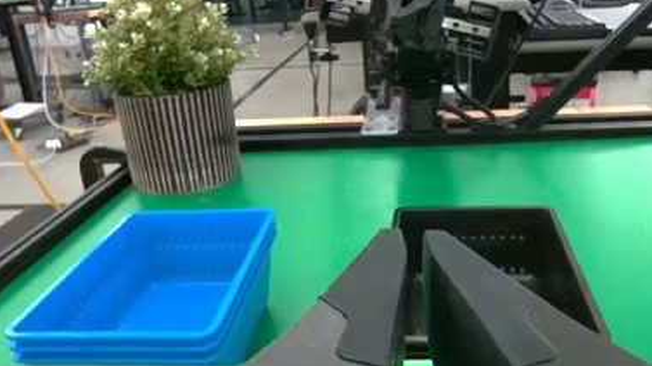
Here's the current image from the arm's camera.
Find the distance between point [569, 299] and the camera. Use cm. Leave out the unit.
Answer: 31.0
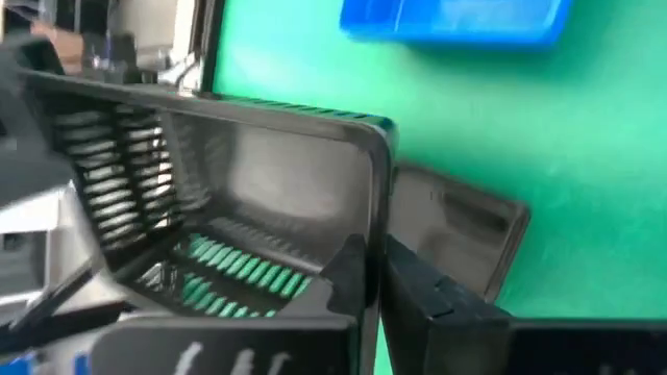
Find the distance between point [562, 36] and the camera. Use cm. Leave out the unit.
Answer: 22.3
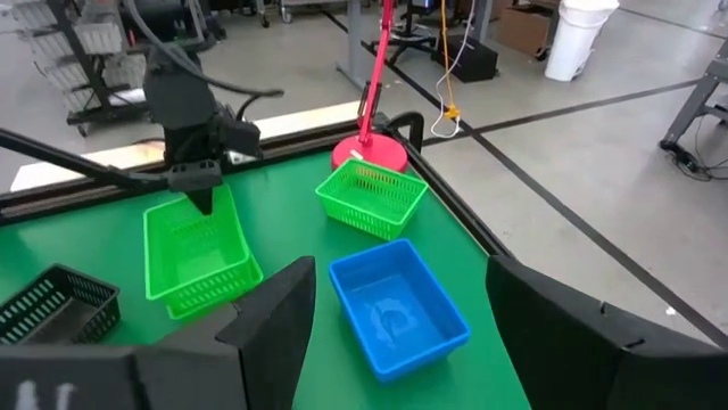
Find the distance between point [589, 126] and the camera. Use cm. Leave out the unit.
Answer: 252.8
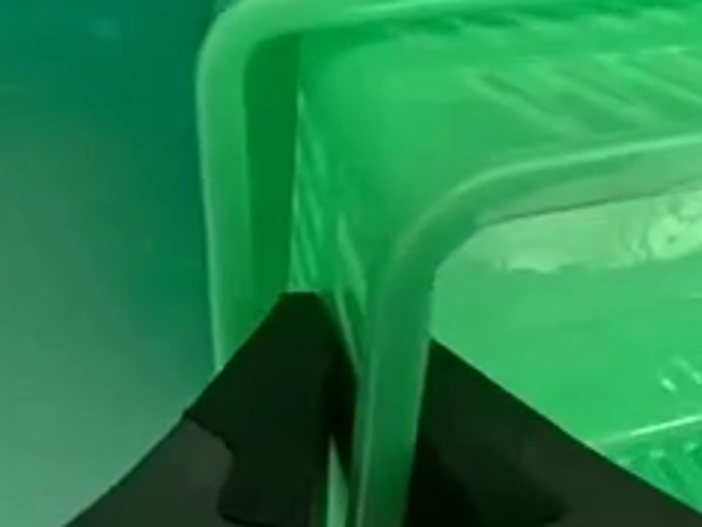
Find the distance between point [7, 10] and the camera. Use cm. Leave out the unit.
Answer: 13.1
